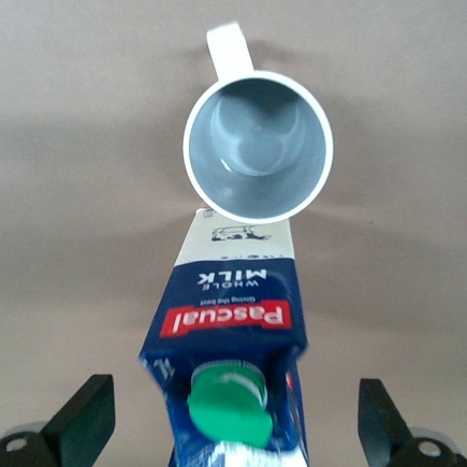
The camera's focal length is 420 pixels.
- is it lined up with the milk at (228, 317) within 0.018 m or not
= nope
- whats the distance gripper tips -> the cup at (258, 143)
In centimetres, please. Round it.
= 21
